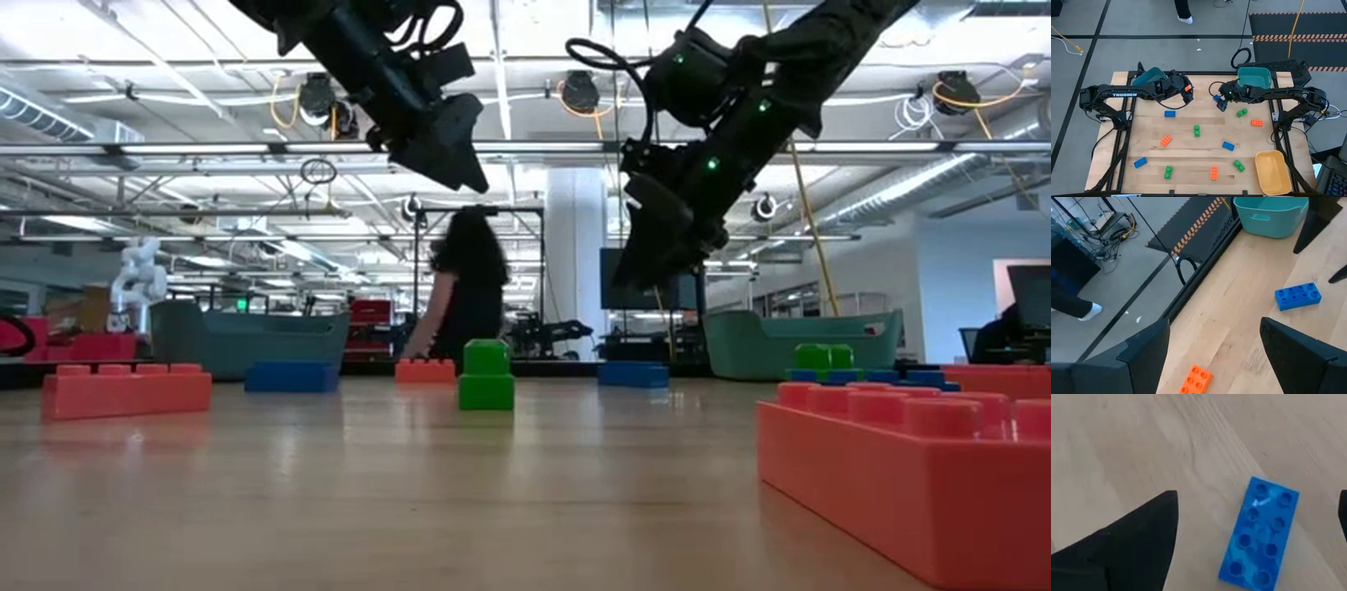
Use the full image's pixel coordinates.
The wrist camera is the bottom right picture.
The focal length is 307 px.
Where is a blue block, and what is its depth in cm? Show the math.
Location: (1258, 533)
Opposite edges: (1244, 588), (1278, 484)
Span in the image = √((1278 - 1244)² + (588 - 484)²) = 109 px
Physical span ≈ 6.3 cm
Depth = focal length × physical span / span in the image = 307 × 6.3 / 109 = 17.7 cm
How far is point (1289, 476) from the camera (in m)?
0.213
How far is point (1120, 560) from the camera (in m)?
0.063
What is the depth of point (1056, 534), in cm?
19.0
